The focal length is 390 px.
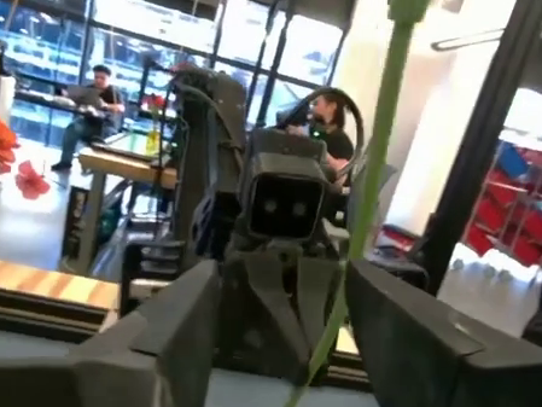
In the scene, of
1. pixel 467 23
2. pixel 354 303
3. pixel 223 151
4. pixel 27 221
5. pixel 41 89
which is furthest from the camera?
pixel 467 23

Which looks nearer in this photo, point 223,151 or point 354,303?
point 354,303

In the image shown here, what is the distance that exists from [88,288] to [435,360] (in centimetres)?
69.5

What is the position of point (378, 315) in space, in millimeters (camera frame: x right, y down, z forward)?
(23, 24, 86)

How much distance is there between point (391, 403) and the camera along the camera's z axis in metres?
0.081

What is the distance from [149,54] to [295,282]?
4.441 metres

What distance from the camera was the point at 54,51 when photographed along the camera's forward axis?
12.446ft

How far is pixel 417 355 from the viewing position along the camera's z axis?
7.1 cm

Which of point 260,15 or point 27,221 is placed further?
point 260,15

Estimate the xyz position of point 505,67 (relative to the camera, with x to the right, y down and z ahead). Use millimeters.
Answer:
(296, -173, 516)

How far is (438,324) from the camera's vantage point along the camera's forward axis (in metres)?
0.070

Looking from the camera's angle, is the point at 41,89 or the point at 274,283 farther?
the point at 41,89

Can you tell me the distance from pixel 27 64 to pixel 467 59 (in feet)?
14.970

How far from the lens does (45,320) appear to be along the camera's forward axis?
531mm

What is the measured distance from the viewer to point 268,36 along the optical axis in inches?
176.78

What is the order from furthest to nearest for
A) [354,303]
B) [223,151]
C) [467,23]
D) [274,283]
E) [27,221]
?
1. [467,23]
2. [27,221]
3. [223,151]
4. [274,283]
5. [354,303]

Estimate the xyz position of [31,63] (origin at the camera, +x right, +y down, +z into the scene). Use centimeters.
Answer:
(-236.8, -138.6, 372.3)

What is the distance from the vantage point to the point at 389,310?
81mm

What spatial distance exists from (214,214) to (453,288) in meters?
4.031

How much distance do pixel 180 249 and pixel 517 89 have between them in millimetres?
499

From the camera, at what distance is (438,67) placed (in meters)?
4.448

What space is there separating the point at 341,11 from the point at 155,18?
210.4 cm

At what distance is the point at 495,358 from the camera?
58 millimetres
